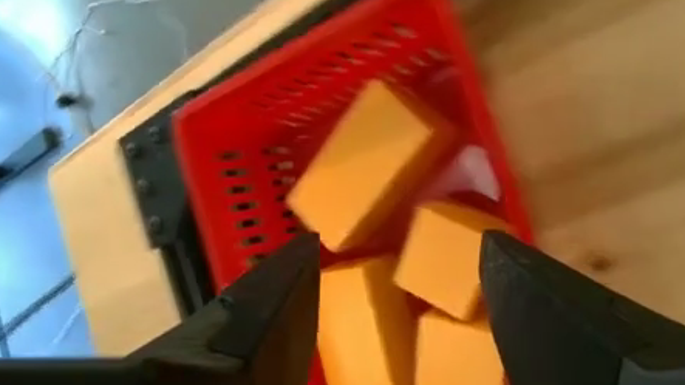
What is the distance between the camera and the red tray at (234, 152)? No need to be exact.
Roughly 0.21 meters
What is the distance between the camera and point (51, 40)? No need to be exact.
Roughly 1.71 meters
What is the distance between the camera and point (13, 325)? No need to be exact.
Roughly 1.93 meters
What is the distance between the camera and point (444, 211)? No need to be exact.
Roughly 0.17 meters
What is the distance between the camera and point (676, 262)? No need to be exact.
Roughly 0.16 meters
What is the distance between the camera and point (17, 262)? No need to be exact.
Roughly 1.90 meters
